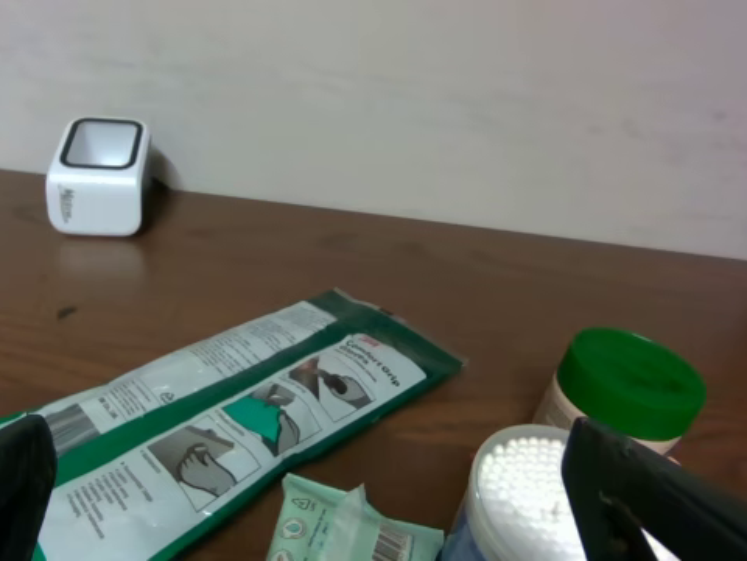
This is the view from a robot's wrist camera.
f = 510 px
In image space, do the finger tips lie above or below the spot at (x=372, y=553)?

Above

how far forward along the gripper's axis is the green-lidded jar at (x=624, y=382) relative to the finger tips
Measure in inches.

Approx. 5.6 inches

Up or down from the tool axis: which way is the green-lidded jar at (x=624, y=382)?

Down

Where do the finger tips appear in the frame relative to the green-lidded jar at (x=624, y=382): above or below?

Below

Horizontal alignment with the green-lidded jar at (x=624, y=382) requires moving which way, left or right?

Right

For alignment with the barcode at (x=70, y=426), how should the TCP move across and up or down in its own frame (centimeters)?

13.2 centimeters left and 12.2 centimeters down

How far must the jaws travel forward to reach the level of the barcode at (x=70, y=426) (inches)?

Approx. 5.9 inches

